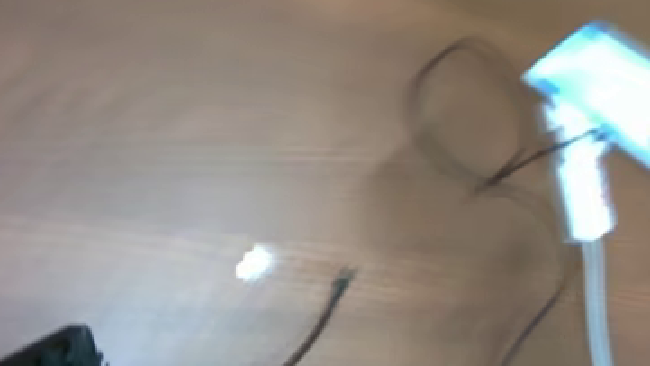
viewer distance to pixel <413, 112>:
70.8 cm
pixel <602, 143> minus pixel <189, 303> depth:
19.1 cm
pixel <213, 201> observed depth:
58.3 cm
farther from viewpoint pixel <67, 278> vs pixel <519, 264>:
Pixel <519, 264>
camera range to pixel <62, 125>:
55.1 cm
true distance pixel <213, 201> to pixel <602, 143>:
50.4 cm
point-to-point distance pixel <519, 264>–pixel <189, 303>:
39.2 cm
